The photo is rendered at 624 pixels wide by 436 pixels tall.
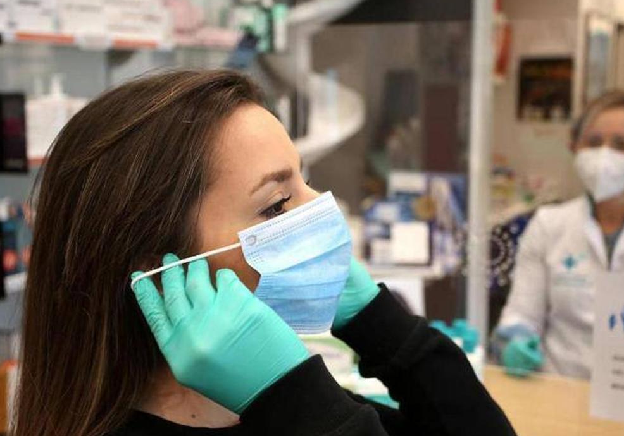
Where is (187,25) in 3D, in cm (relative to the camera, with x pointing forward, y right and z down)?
(326, -53, -82)

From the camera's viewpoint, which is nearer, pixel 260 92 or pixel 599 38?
pixel 260 92

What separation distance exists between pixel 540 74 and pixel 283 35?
1464 mm

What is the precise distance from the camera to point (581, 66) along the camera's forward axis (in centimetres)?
214

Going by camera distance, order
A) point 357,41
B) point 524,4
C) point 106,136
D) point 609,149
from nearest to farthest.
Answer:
point 106,136 → point 609,149 → point 357,41 → point 524,4

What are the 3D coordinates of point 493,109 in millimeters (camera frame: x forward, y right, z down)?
(2234, 524, -313)

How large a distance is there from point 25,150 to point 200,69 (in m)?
1.62

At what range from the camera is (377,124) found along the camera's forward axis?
241cm

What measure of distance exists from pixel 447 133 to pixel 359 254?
467 millimetres

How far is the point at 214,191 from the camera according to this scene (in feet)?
3.22

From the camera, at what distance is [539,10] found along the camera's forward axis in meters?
2.81

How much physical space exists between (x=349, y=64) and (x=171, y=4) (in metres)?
1.15

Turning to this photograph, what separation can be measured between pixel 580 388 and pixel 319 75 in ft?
4.07

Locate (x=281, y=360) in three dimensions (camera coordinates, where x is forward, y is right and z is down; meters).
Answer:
(0.85, -0.03, 0.16)

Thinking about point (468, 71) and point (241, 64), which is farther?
point (241, 64)

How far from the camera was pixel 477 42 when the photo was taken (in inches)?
92.2

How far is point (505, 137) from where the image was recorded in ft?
7.09

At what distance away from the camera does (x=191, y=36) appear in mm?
3296

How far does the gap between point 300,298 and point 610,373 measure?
2.05 ft

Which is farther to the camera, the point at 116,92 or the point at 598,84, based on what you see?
the point at 598,84

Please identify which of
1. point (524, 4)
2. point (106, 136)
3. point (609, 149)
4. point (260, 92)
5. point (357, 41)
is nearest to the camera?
point (106, 136)

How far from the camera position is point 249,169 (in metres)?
0.99

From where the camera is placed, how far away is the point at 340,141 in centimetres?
238
